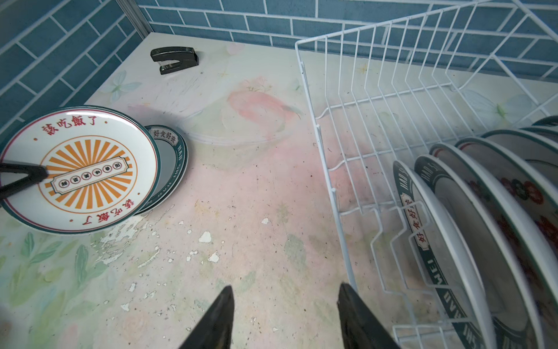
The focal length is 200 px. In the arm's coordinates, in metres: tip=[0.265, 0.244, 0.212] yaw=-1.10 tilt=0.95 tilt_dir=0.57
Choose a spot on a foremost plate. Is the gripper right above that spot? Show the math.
Foremost plate: pixel (97, 153)
Going straight down, the gripper lands at: (302, 293)
Offset right in the image ≈ -0.302 m
Offset up in the image ≈ 0.181 m
Image right, in the arm's axes = (cos(yaw), sin(yaw)) = (cos(-1.10), sin(-1.10)) = (0.454, -0.891)
Image up, in the arm's axes = (-sin(yaw), cos(yaw)) = (0.891, 0.454)
Move = offset right × image right + offset up × image up = -0.302 × (0.454, -0.891) + 0.181 × (0.891, 0.454) = (0.024, 0.351) m
Goal = tip + move = (0.265, 0.244) + (0.024, 0.351) = (0.289, 0.595) m
Distance to move = √(0.024² + 0.351²) = 0.352 m
Lined up (within 0.02 m)? 0.352 ≥ 0.02, so no
